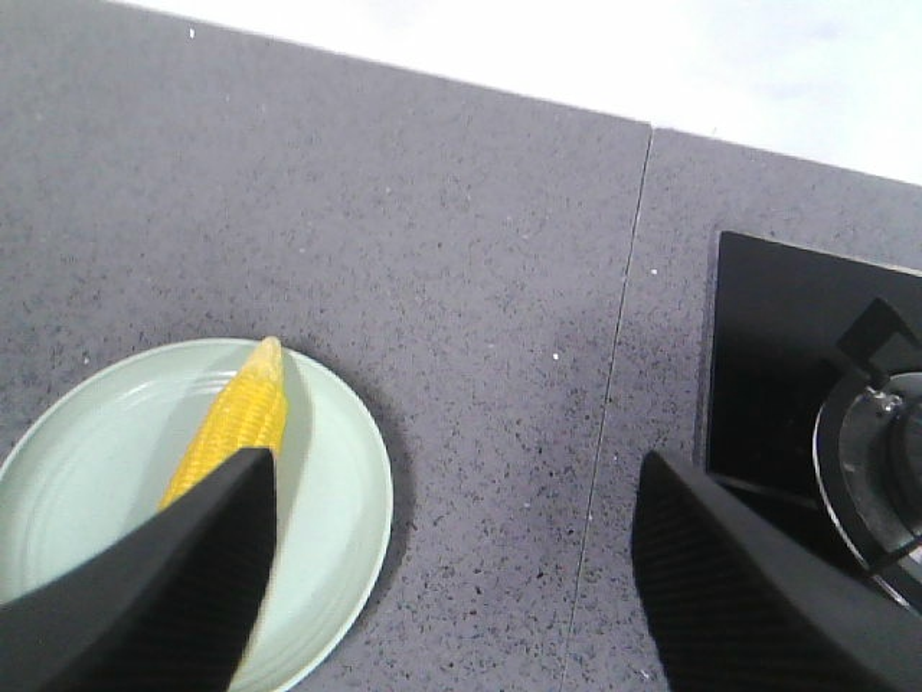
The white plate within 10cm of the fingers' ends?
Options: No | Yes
No
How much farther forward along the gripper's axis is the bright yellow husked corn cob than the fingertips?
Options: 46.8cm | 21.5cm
21.5cm
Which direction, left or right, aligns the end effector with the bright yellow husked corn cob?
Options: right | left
left
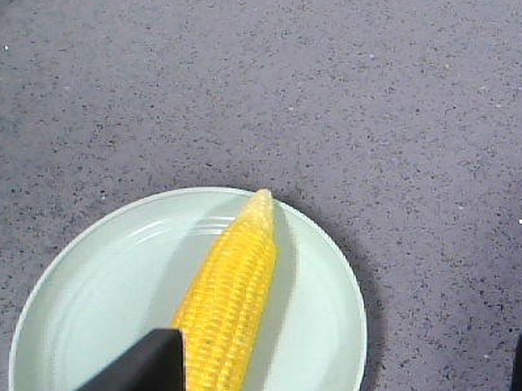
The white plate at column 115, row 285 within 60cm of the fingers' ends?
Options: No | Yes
Yes
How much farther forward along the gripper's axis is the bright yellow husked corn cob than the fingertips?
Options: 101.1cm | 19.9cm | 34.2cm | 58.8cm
19.9cm
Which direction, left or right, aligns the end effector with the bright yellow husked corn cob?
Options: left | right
left
